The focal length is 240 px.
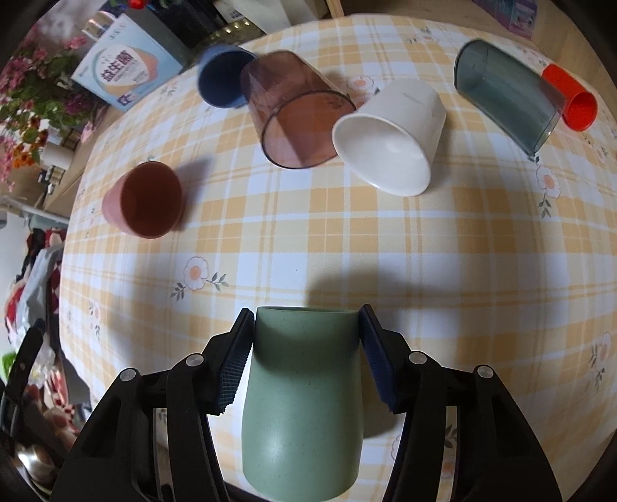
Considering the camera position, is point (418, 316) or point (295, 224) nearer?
point (418, 316)

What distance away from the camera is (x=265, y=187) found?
0.19m

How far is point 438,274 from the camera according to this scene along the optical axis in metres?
0.14

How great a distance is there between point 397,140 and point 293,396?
17.0 centimetres

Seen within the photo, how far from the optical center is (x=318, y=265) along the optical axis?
16.4 centimetres

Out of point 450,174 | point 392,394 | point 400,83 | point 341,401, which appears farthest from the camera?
point 450,174

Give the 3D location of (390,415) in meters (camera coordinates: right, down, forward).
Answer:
(0.059, 0.108, 0.129)

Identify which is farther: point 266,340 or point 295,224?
point 295,224

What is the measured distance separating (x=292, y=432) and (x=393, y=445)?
101 mm

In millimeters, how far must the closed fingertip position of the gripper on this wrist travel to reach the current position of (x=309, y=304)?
32

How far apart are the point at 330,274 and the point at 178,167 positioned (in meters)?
0.21

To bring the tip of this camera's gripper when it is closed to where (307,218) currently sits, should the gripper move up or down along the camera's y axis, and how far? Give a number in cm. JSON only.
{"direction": "up", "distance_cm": 6.4}

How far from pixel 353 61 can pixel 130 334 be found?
0.40 m

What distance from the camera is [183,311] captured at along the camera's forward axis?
7.65 inches

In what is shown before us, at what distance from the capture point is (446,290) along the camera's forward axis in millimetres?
134

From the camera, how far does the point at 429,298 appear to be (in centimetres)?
13.7

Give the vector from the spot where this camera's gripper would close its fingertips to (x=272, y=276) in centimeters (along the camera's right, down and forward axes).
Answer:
(-2.5, -2.2, 4.4)

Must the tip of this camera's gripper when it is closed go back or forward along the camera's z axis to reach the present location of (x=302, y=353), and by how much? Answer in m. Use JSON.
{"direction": "back", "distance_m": 0.035}

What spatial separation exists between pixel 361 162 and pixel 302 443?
0.17 metres

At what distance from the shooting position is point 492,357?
0.371ft

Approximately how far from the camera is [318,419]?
82 mm

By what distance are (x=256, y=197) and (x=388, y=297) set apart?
128 mm

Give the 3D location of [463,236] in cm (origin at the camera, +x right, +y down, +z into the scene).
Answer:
(10.8, -1.4, 13.5)

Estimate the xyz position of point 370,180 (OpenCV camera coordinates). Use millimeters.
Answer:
(47, -55, 160)

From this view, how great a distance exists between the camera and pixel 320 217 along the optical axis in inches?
6.67

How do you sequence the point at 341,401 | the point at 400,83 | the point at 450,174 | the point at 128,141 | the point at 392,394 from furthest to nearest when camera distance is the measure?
the point at 128,141, the point at 450,174, the point at 400,83, the point at 341,401, the point at 392,394
